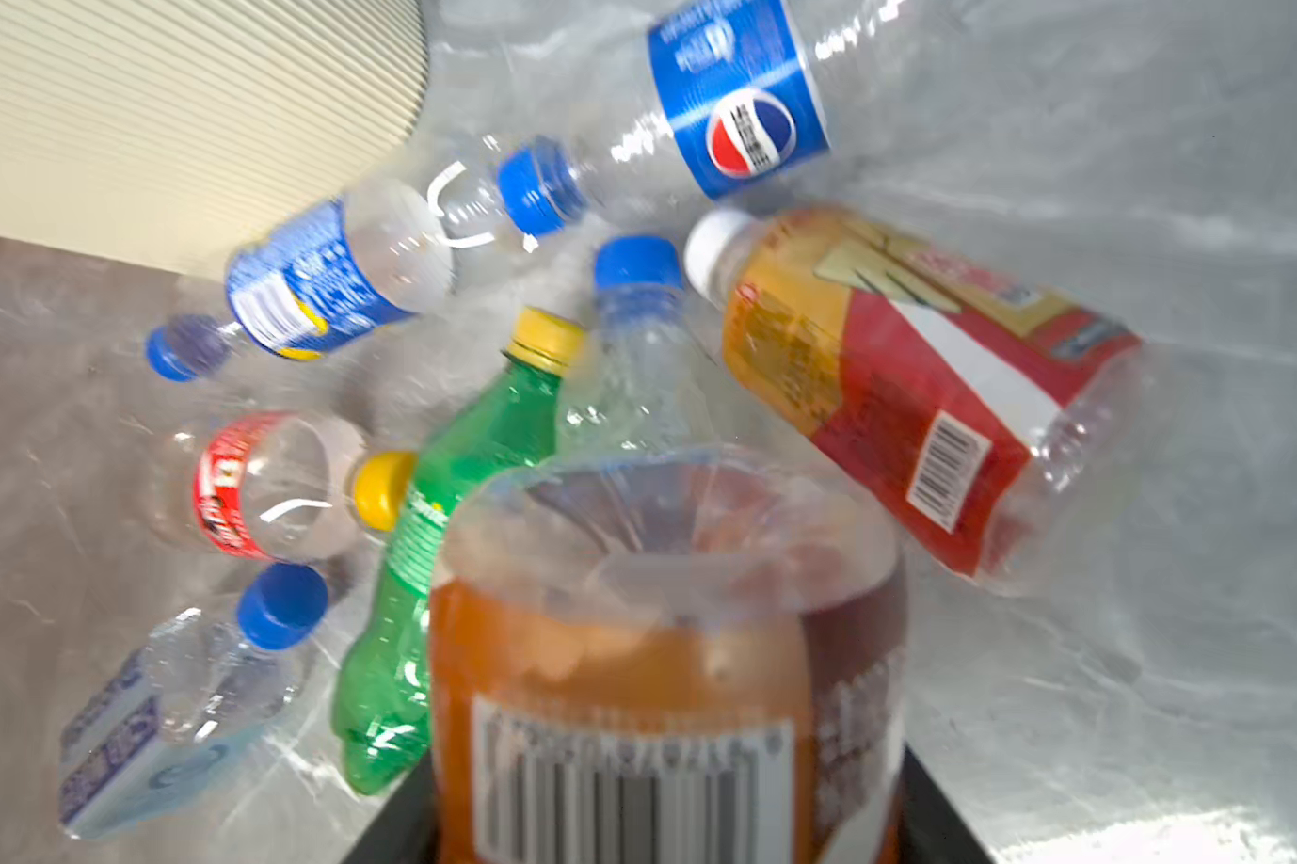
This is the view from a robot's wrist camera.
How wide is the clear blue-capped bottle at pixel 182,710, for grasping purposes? about 6 centimeters
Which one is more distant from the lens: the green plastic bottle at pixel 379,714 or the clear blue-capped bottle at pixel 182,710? the clear blue-capped bottle
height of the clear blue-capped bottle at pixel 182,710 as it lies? about 6 centimeters
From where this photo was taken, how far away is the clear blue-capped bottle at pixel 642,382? about 19 centimeters
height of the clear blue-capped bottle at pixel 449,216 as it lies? about 6 centimeters
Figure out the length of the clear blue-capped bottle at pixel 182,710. about 15 centimeters
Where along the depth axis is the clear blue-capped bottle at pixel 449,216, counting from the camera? about 24 centimeters
